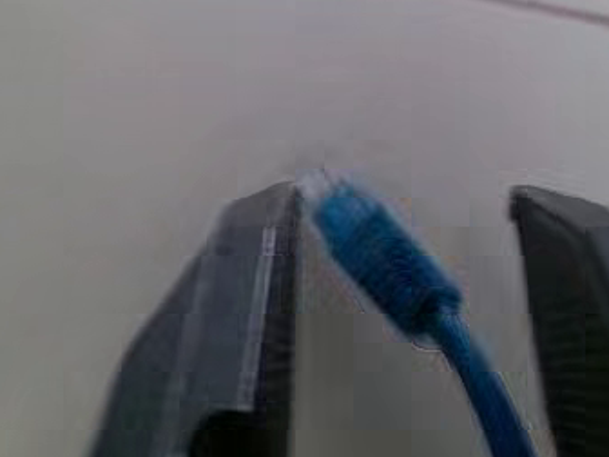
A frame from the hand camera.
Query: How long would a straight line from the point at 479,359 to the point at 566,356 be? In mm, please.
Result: 11 millimetres or so.
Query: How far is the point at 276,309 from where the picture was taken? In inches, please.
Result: That's 2.9 inches.
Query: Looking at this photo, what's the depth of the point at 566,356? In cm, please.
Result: The point at 566,356 sits about 7.9 centimetres away.
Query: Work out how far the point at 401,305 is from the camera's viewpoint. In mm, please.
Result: It's 92 millimetres away.
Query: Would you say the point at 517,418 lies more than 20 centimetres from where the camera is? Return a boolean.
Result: false
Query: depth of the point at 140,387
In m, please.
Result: Maybe 0.064 metres.
